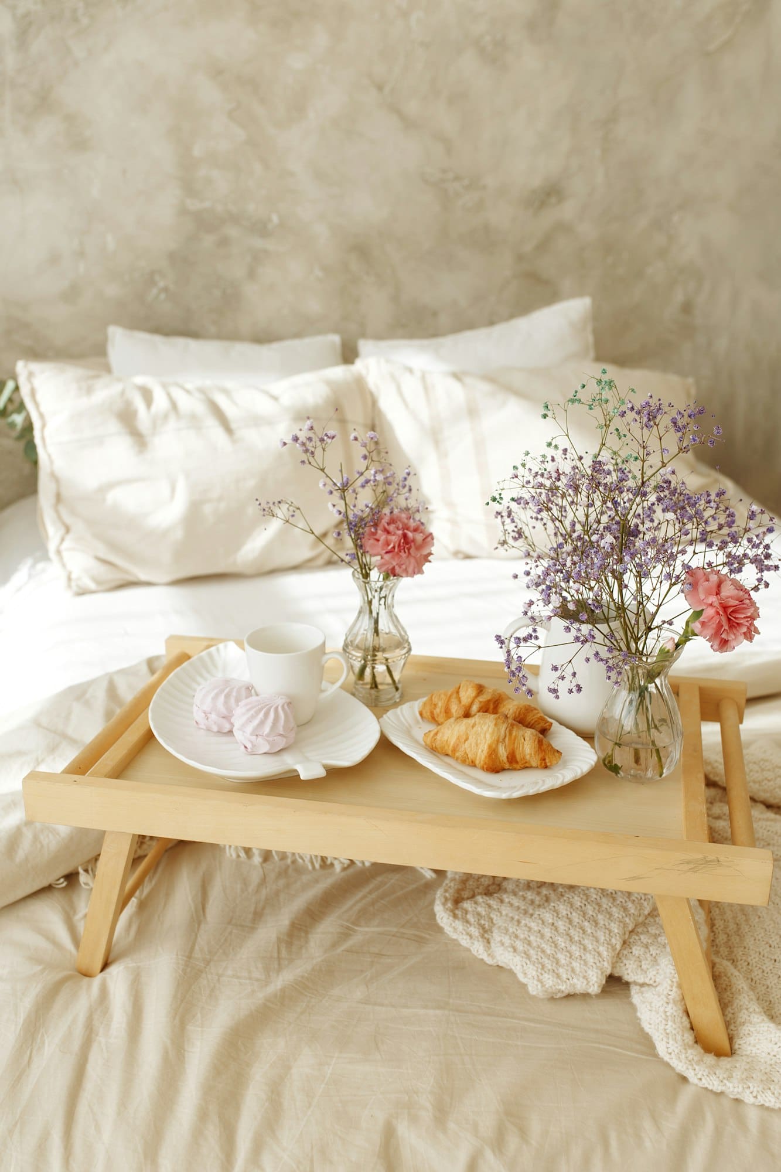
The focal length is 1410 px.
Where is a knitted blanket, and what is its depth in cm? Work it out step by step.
Position in the image: (639, 948)
Edge pixels: (435, 902), (780, 976)
Apparent size = √((780 − 435)² + (976 − 902)²) = 353 px
Actual size ≈ 31.2 cm
Distance from the camera = focal length × actual size ÷ apparent size = 1410 × 31.2 ÷ 353 = 124.6 cm
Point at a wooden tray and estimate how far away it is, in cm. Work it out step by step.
Position in the image: (428, 818)
Edge pixels: (24, 789), (768, 853)
Apparent size = √((768 − 24)² + (853 − 789)²) = 747 px
Actual size ≈ 61.9 cm
Distance from the camera = focal length × actual size ÷ apparent size = 1410 × 61.9 ÷ 747 = 116.8 cm
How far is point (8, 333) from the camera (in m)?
2.15
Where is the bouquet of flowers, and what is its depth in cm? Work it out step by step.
Position in the image: (630, 552)
Edge pixels: (605, 372), (658, 773)
Apparent size = √((658 − 605)² + (773 − 372)²) = 404 px
Actual size ≈ 34.2 cm
Distance from the camera = focal length × actual size ÷ apparent size = 1410 × 34.2 ÷ 404 = 119.4 cm
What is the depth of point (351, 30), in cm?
214.5
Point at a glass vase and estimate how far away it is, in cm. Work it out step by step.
Position in the image: (377, 643)
Edge pixels: (375, 579), (378, 707)
Apparent size = √((378 − 375)² + (707 − 579)²) = 128 px
Actual size ≈ 12.2 cm
Distance from the camera = focal length × actual size ÷ apparent size = 1410 × 12.2 ÷ 128 = 134.4 cm
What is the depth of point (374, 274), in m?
2.28
